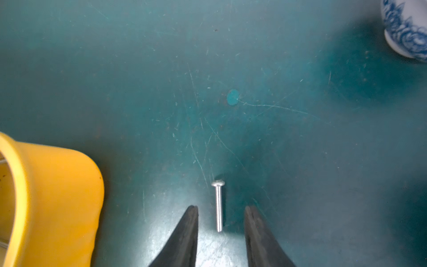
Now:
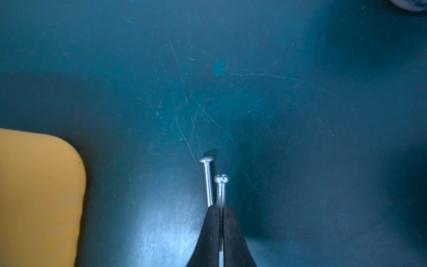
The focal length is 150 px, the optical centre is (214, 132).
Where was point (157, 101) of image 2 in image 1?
[174, 123]
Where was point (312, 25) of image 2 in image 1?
[319, 64]
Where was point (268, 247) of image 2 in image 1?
out of view
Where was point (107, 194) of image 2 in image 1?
[121, 209]
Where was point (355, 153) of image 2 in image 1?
[359, 187]
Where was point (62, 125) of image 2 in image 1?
[84, 140]
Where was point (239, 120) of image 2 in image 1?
[250, 147]
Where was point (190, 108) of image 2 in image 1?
[204, 133]
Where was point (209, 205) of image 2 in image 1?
[218, 228]
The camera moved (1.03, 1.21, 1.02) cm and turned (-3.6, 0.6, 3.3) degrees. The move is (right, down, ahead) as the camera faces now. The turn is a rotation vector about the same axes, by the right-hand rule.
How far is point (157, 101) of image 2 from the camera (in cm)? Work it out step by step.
In image 1: (174, 123)
Lens distortion: small
Corrected for the turn = (174, 123) rotated by (3.6, -0.6, -3.3) degrees = (171, 116)
Disparity in y = 116 - 101 = 15 px
Pixels from centre = 116 - 132 = -16 px
Depth = (focal length * move down - pixels from centre * move ahead) / disparity = (150 * 1.21 - (-16) * 1.02) / 15 = (181.5 - (-16.32)) / 15 = 197.82 / 15 = 13.2 cm
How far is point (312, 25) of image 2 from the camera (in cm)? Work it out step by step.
In image 1: (319, 64)
Lens distortion: small, but non-square pixels can throw off triangulation
Depth by eye: about 13.1 cm
